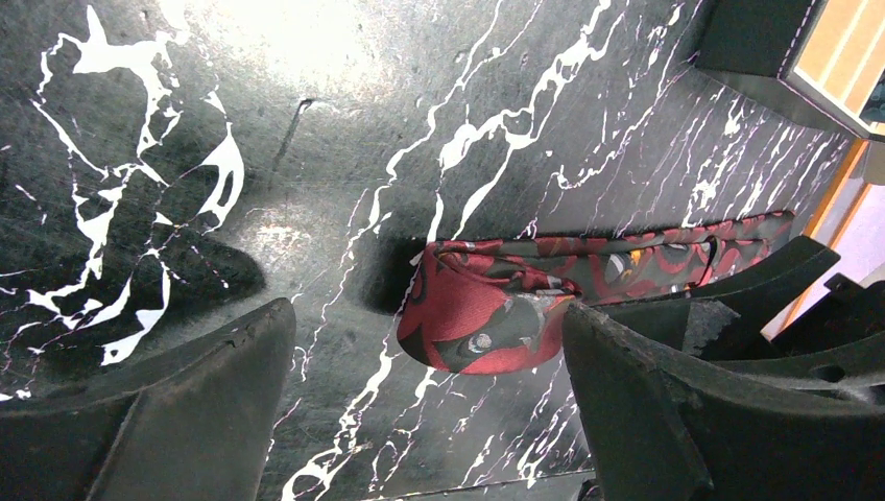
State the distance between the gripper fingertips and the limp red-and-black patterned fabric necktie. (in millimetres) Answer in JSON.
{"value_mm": 32}
